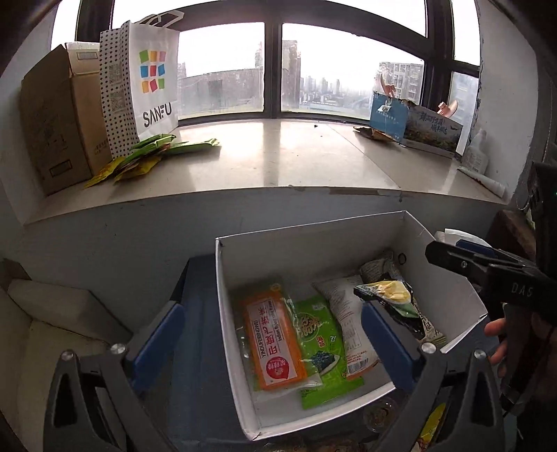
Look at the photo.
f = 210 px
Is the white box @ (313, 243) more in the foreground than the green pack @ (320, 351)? no
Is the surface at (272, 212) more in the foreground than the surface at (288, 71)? yes
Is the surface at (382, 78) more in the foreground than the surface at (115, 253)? no
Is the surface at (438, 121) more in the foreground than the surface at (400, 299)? no
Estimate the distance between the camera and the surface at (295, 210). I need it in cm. 33.3
